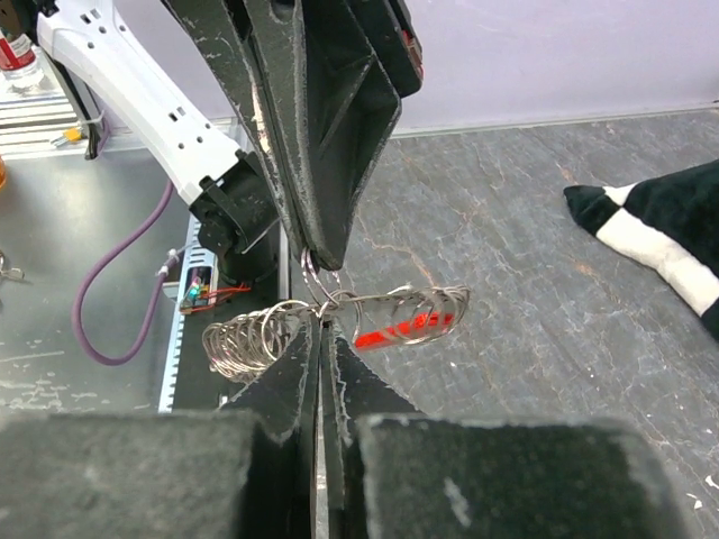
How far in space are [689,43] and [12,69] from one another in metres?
1.080

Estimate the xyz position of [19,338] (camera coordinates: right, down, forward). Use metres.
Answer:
(-0.373, 0.076, 0.504)

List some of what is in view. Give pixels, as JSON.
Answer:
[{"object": "keyring", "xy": [240, 337]}]

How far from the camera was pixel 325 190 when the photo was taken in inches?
6.19

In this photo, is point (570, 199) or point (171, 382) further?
point (570, 199)

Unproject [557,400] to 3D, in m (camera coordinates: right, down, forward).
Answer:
(0.185, 0.123, 0.467)

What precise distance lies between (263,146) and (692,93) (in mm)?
901

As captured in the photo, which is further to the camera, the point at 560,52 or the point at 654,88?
the point at 654,88

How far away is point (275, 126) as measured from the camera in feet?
0.496

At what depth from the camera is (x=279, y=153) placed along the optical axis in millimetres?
153

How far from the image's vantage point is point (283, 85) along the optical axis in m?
0.147

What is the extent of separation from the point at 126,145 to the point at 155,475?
0.790m

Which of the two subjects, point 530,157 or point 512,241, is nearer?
point 512,241

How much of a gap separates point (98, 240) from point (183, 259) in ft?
0.401

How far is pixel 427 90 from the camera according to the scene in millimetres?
758

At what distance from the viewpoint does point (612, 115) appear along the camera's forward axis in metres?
0.746

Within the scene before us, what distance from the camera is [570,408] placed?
461mm

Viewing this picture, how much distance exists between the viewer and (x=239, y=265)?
51.2 cm
